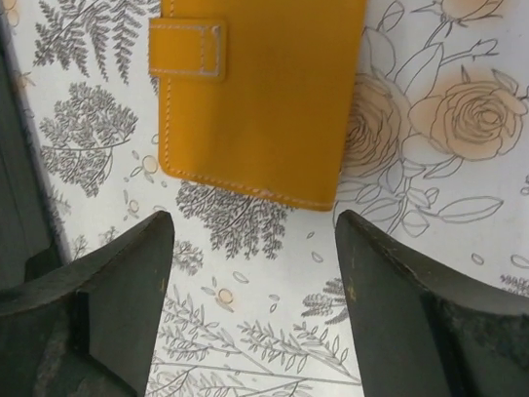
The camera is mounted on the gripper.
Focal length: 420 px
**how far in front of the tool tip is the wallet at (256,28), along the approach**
47 mm

